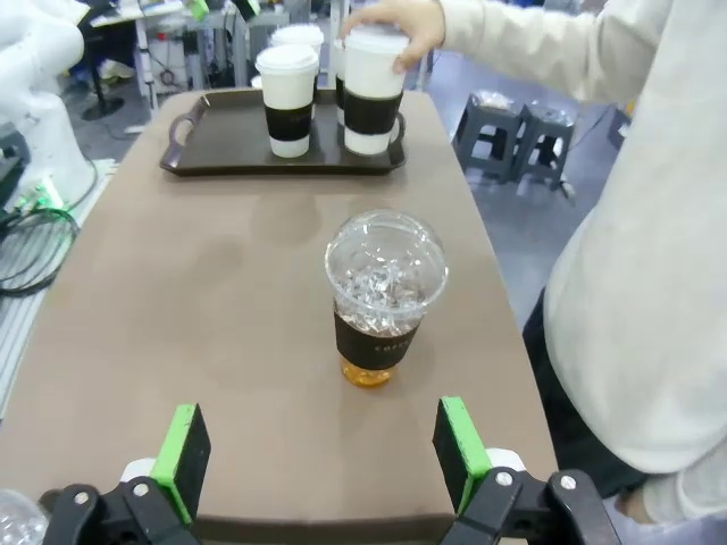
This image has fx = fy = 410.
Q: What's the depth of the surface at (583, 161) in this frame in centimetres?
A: 249.6
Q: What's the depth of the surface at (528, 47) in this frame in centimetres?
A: 42.7
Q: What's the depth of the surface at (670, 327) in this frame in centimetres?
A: 30.6
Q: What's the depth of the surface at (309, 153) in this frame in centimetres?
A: 64.7
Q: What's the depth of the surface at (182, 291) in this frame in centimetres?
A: 45.2
